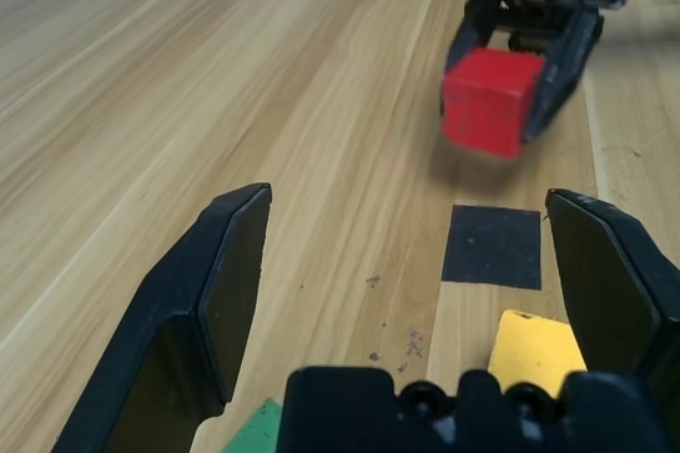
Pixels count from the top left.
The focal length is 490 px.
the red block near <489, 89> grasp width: 0.044 m
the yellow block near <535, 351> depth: 0.167 m
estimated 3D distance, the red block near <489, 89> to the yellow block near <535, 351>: 0.122 m
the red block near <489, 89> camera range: 0.234 m
